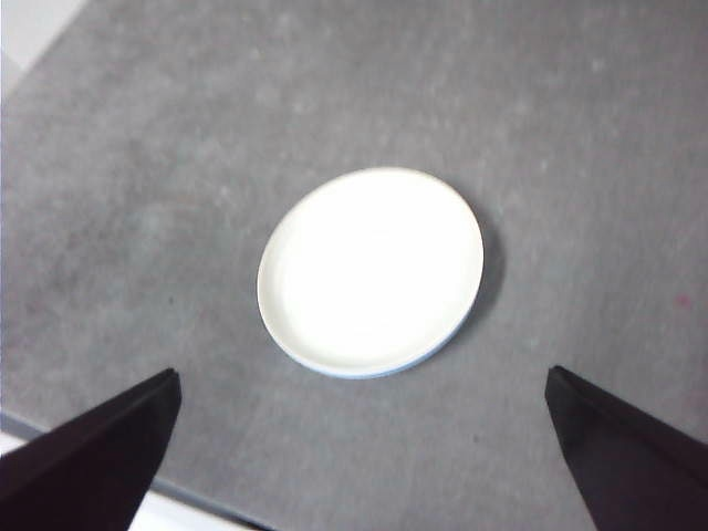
Operator: Say whether the spot at pixel (170, 89) is located less than 48 in from the camera that shot this.
Robot: yep
Operator: Distance of the spot at pixel (178, 101) from the lens?
Robot: ~25.8 in
Operator: I'd like to know the distance between the spot at pixel (342, 410) and the spot at pixel (435, 64).
Robot: ~15.5 in
